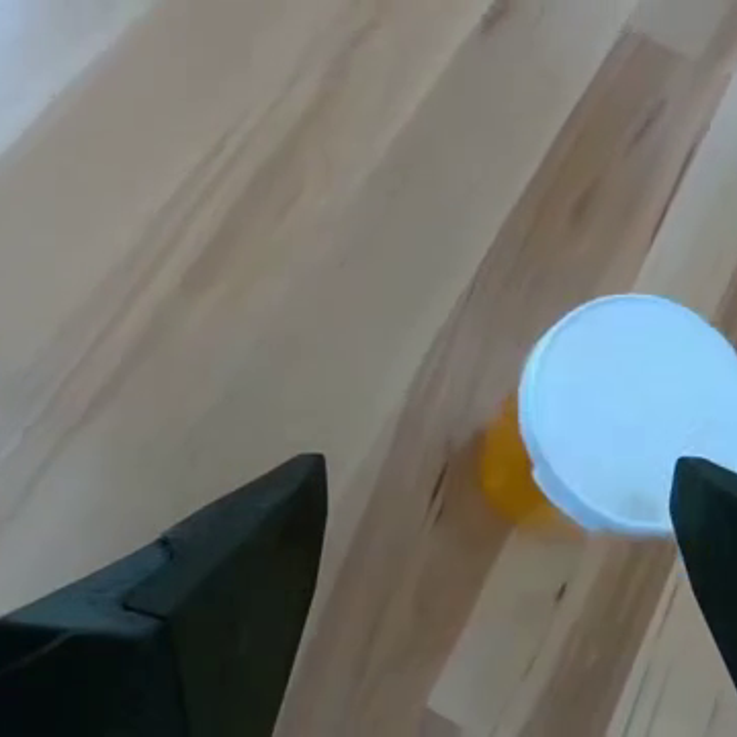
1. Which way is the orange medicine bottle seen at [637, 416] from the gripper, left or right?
Right
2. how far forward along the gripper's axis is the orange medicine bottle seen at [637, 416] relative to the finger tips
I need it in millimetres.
~10 mm
